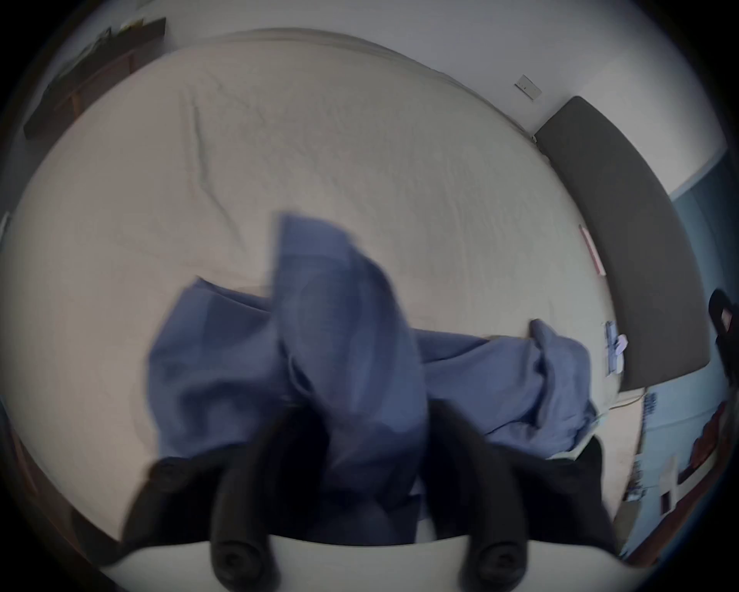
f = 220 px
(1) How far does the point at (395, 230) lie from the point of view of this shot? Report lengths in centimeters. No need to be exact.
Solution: 18 cm.
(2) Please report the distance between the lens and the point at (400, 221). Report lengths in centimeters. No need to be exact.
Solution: 18 cm.
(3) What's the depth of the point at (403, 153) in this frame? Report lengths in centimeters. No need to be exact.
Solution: 22 cm.
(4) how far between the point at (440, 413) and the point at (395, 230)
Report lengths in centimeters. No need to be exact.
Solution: 14 cm.
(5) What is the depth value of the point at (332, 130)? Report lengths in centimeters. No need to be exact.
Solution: 20 cm.
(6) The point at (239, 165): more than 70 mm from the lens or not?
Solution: Yes.
